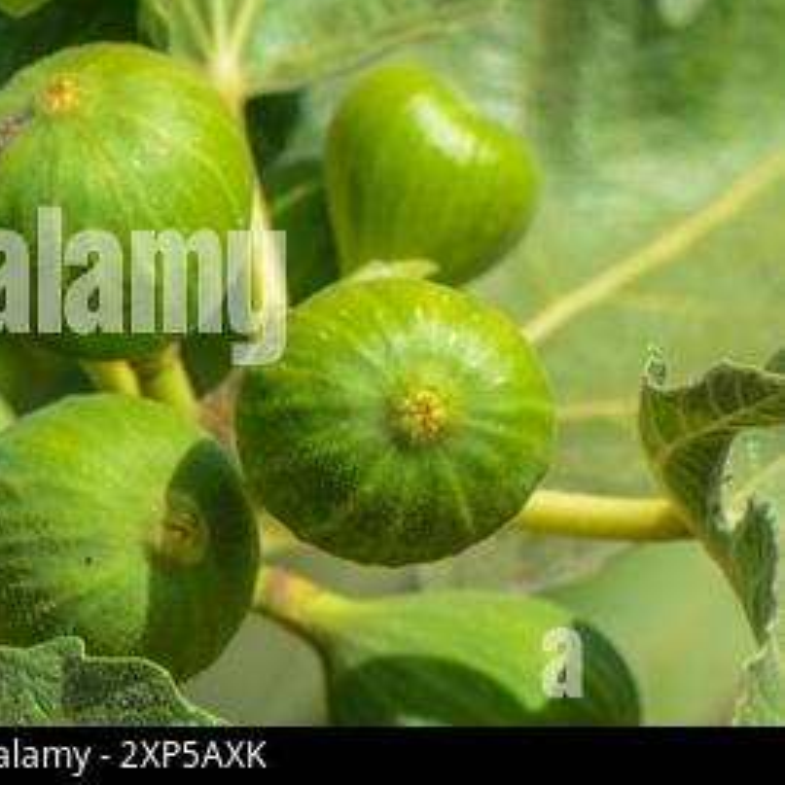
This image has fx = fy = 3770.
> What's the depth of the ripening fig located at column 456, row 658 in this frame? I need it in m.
Estimated at 0.485 m.
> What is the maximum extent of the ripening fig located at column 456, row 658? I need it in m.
Roughly 0.050 m.
